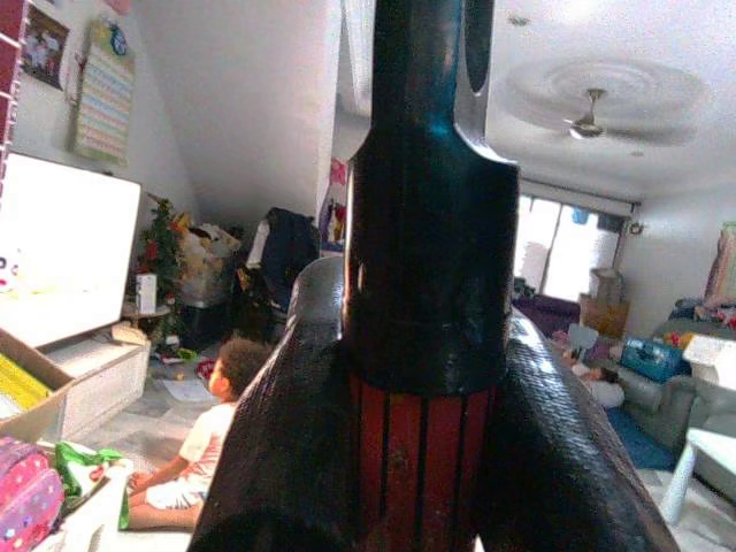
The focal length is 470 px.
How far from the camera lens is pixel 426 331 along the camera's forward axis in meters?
0.06

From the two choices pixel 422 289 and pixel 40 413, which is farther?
pixel 40 413

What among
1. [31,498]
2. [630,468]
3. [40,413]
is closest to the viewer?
[630,468]

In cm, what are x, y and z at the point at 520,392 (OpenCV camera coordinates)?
(2.0, 1.6, 6.0)

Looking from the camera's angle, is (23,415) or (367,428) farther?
(23,415)

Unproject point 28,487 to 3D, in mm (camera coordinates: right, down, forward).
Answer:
(-550, 350, 751)

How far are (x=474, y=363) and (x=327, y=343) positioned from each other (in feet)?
0.07

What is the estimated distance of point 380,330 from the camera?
5.9cm

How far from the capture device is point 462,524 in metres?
0.06

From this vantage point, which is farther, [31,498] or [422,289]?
[31,498]

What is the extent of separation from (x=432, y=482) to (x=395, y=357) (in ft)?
0.06

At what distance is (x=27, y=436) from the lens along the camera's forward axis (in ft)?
2.89

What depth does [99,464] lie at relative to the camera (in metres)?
0.96

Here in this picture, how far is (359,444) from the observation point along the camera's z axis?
0.06m

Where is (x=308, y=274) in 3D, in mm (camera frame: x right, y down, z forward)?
(-12, 1, 91)

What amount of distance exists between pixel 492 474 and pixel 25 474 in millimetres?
954

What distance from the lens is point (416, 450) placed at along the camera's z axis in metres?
0.06

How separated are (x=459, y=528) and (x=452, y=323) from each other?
0.100 ft

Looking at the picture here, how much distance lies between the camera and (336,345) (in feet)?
0.22

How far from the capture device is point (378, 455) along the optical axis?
6.2 centimetres

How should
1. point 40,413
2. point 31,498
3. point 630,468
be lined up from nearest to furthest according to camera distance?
point 630,468 < point 31,498 < point 40,413

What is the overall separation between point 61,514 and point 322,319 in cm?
103.1
